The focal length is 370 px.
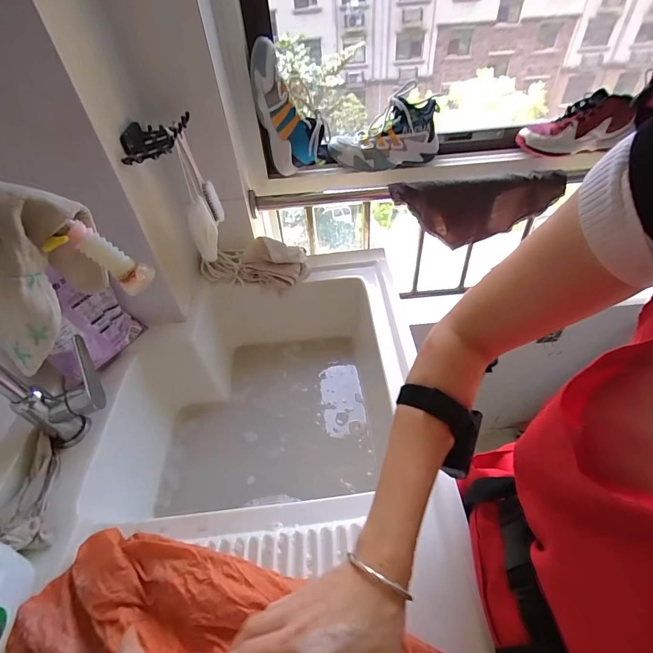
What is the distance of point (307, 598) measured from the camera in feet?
0.951

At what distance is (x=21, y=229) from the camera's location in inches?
13.95

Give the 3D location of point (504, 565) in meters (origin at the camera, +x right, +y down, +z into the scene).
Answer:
(0.160, 0.214, 0.326)

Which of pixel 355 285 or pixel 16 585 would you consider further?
pixel 355 285

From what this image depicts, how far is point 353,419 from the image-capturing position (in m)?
0.703

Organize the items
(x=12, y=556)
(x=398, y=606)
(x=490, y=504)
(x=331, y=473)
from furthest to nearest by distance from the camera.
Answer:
(x=331, y=473) → (x=12, y=556) → (x=490, y=504) → (x=398, y=606)

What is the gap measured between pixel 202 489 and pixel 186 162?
54.0 cm

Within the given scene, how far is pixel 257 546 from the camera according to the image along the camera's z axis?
0.432 metres

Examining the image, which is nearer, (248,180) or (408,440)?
(408,440)

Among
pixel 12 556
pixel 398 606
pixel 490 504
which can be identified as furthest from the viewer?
pixel 12 556

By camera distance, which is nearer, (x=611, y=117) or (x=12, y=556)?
(x=12, y=556)

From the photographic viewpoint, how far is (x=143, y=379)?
682 millimetres

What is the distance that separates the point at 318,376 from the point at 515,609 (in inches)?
20.67

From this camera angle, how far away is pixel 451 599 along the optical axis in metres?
0.468

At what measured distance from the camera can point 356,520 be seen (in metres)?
0.435

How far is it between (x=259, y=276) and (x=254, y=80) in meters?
0.360

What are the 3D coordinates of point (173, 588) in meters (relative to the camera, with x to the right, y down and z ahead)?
(-0.154, 0.263, 0.372)

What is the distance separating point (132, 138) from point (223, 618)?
61.2 cm

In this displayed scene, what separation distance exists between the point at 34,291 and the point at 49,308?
0.073ft

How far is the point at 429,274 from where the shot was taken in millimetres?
1071

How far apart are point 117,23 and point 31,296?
458mm

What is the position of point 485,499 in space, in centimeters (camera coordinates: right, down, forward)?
(16.4, 17.8, 37.7)

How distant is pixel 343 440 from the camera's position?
0.680 meters
